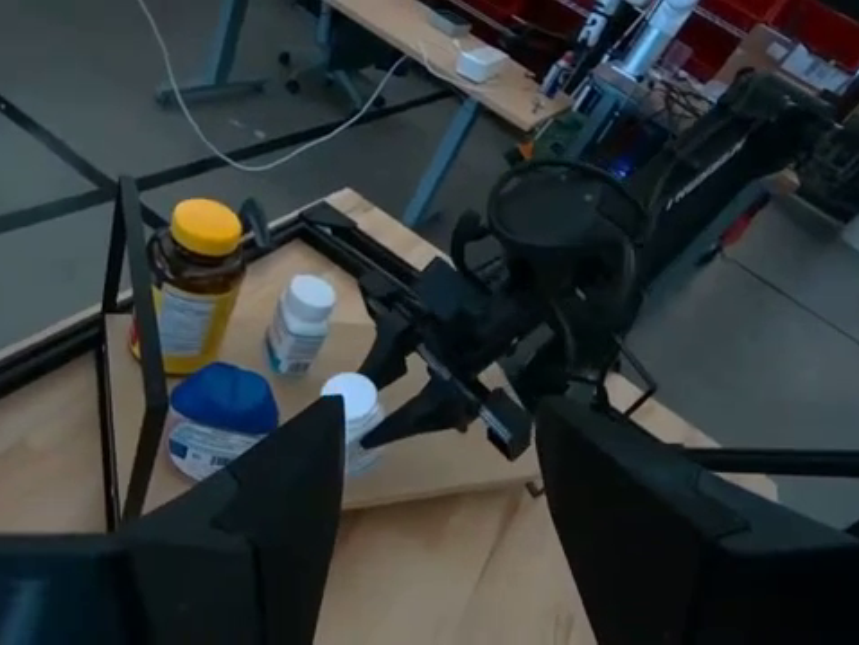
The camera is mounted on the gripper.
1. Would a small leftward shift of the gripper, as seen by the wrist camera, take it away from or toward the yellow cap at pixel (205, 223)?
toward
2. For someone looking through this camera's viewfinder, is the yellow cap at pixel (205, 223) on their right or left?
left
